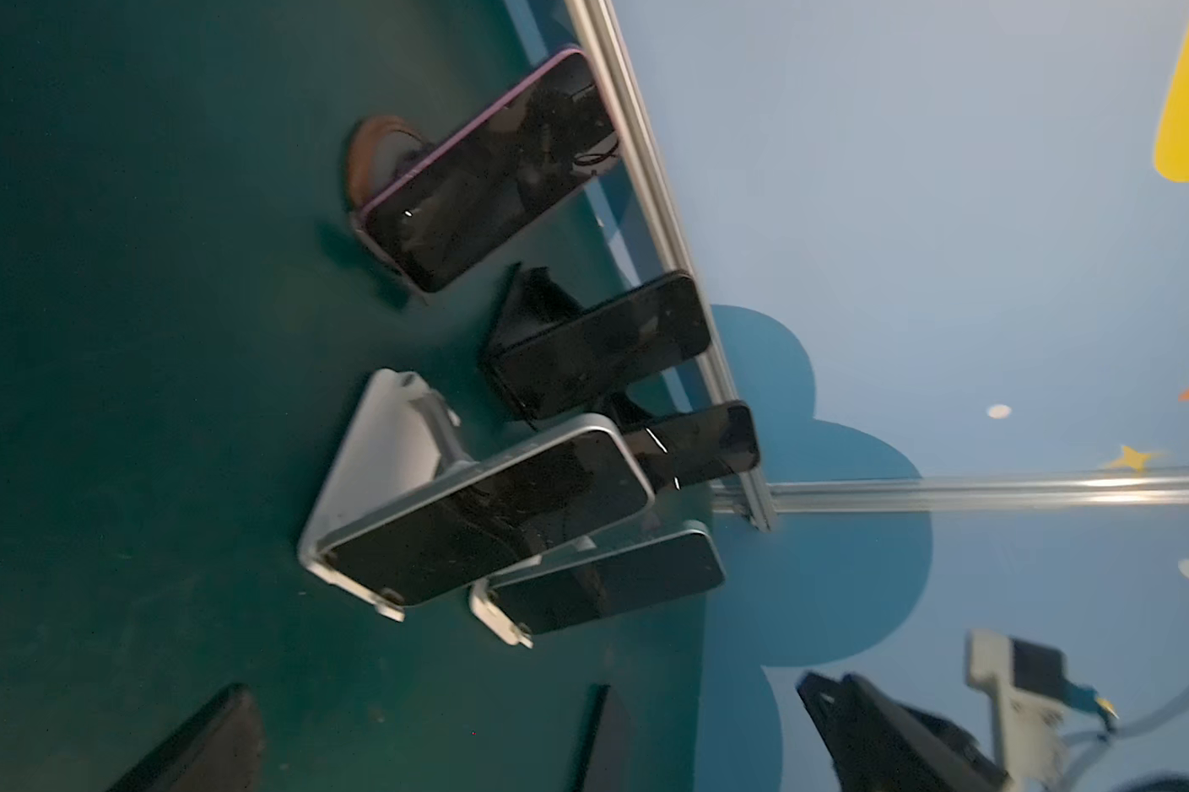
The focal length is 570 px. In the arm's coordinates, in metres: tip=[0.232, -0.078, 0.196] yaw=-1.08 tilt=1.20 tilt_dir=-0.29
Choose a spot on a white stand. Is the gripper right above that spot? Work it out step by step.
White stand: pixel (402, 439)
Spot straight below the gripper: (41, 603)
Offset right in the picture ≈ 0.146 m
Offset up in the picture ≈ 0.064 m
Picture right, in the arm's axes = (cos(yaw), sin(yaw)) = (cos(-1.08), sin(-1.08)) = (0.471, -0.882)
Picture up, in the arm's axes = (-sin(yaw), cos(yaw)) = (0.882, 0.471)
Move = offset right × picture right + offset up × picture up = 0.146 × (0.471, -0.882) + 0.064 × (0.882, 0.471) = (0.125, -0.099) m
Target = tip + move = (0.232, -0.078) + (0.125, -0.099) = (0.357, -0.177) m
Distance to move = √(0.125² + (-0.099)²) = 0.159 m
Lined up (within 0.02 m)? 0.159 ≥ 0.02, so no
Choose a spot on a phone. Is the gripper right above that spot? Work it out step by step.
Phone: pixel (526, 153)
Spot straight below the gripper: (41, 603)
Offset right in the picture ≈ 0.133 m
Offset up in the picture ≈ 0.196 m
Picture right, in the arm's axes = (cos(yaw), sin(yaw)) = (cos(-1.08), sin(-1.08)) = (0.471, -0.882)
Picture up, in the arm's axes = (-sin(yaw), cos(yaw)) = (0.882, 0.471)
Move = offset right × picture right + offset up × picture up = 0.133 × (0.471, -0.882) + 0.196 × (0.882, 0.471) = (0.236, -0.025) m
Target = tip + move = (0.232, -0.078) + (0.236, -0.025) = (0.468, -0.103) m
Distance to move = √(0.236² + (-0.025)²) = 0.237 m
Lined up (within 0.02 m)? 0.237 ≥ 0.02, so no
